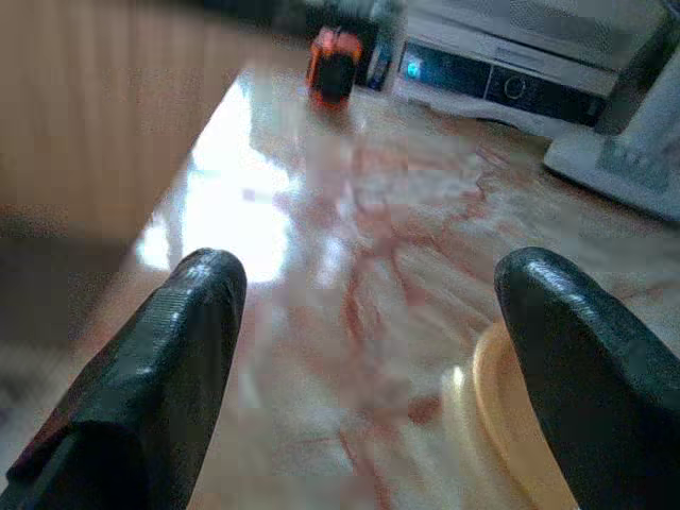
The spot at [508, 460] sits 0.141 metres from the camera.
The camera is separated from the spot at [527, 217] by 0.467 metres.
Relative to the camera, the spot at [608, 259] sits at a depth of 0.427 metres.
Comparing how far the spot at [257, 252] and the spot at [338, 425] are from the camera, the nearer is the spot at [338, 425].
